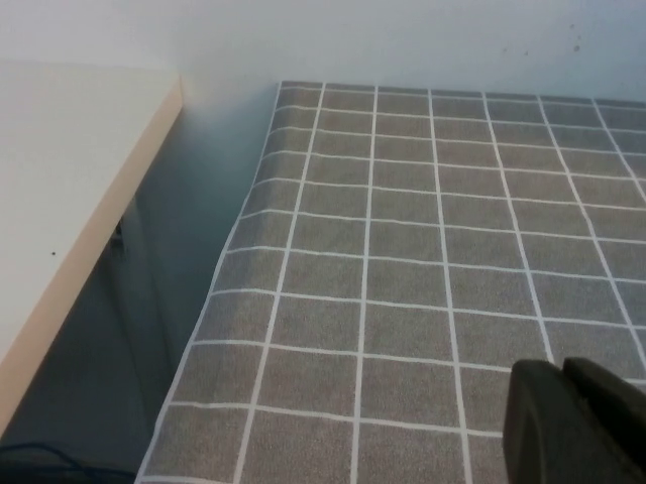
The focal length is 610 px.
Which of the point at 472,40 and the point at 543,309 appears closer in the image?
the point at 543,309

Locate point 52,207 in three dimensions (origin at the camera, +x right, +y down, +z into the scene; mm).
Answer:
(-200, -33, 461)

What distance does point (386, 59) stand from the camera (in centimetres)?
60.5

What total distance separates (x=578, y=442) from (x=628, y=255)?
1.213ft

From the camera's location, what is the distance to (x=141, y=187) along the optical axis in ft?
2.412

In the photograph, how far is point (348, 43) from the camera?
23.59 inches

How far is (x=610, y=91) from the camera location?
1.967ft

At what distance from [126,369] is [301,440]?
2.111 ft

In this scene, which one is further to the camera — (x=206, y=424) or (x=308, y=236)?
(x=308, y=236)

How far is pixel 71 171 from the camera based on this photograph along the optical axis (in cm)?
50.1

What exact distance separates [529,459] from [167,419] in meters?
0.229

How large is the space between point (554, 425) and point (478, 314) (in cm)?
28.0

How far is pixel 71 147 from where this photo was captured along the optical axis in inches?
20.95

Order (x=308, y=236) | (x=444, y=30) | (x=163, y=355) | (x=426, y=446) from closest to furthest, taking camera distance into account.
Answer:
(x=426, y=446), (x=308, y=236), (x=444, y=30), (x=163, y=355)

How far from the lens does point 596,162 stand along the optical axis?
0.507 m

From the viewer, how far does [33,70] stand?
0.661 meters

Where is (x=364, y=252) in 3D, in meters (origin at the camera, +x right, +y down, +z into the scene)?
(0.030, 0.001, 0.405)

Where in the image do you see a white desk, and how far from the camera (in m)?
(61,182), 0.488 m
